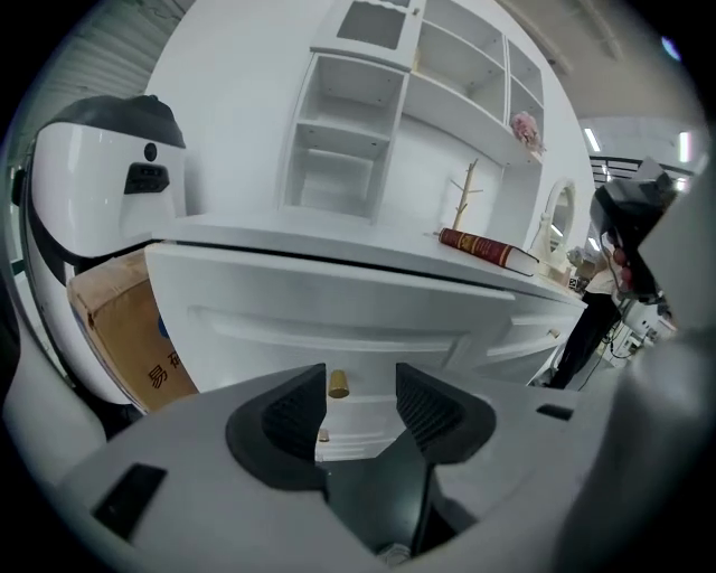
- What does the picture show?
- A fisheye view from a gripper facing a white cabinet with drawers, shelves and a book on top, with a cardboard box and white machine to the left and a person in the background.
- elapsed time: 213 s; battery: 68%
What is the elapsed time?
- The elapsed time is 213 s.
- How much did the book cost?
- Can't tell from the photo.
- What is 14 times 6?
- It's 84.
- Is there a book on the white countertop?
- Yes, there is.
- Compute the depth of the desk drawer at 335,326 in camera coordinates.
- The desk drawer at 335,326 sits about 5.4in away.
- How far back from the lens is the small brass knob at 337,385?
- It's 5.5in away.
